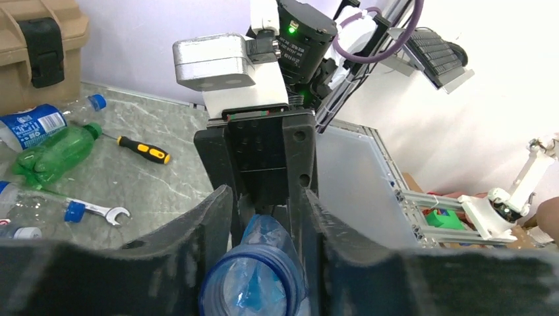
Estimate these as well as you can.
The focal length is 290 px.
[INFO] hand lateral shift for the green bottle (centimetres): 34.6 left
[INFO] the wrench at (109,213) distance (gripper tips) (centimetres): 42.4
